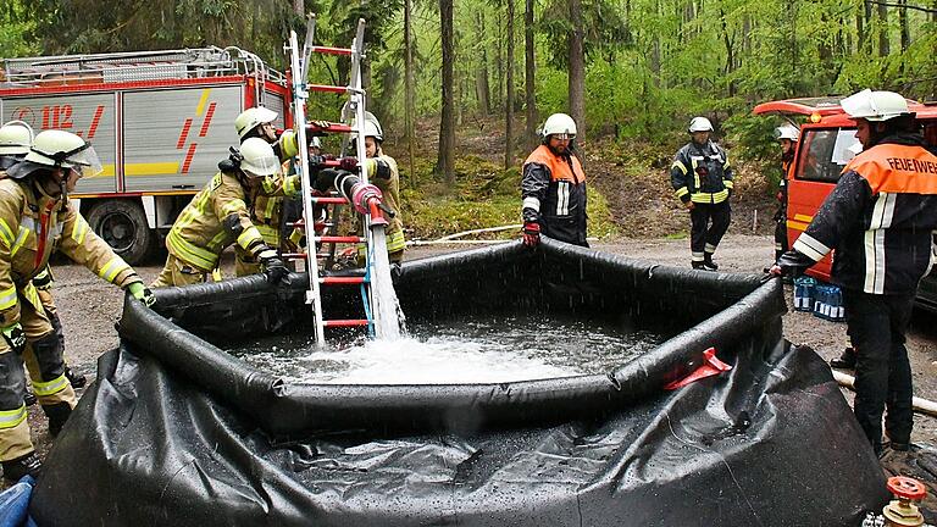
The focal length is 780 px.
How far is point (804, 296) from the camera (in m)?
7.453
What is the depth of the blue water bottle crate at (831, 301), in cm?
717.6
